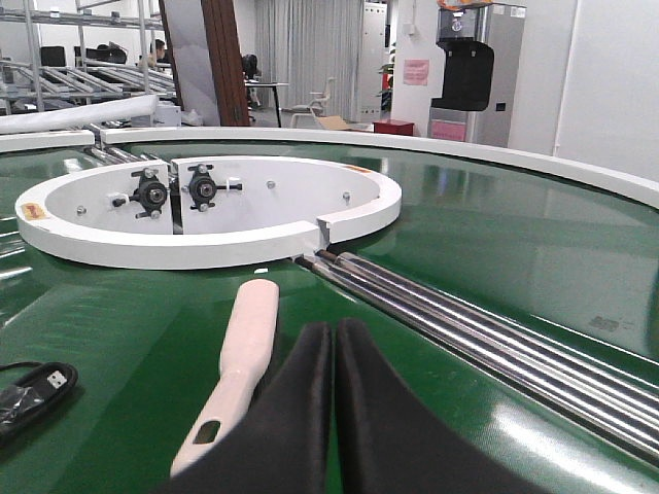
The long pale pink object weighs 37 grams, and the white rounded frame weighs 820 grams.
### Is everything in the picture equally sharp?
No, the dark shape at the bottom edge is blurry while most of the scene is fairly clear.

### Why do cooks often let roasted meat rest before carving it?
Resting helps the meat hold on to more of its juices when it is cut.

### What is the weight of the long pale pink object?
37 grams

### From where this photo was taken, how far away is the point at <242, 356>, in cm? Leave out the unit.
35.6

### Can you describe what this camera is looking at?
The view is across a glossy green surface with a white rounded frame, a row of thin metal strips and a long pale pink object on it. A dark object sits at the left edge, and a dark blurry shape rises from the bottom edge. Behind the surface is a room with white walls, a grey curtain and some furniture.

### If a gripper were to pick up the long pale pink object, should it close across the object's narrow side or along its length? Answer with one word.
Across

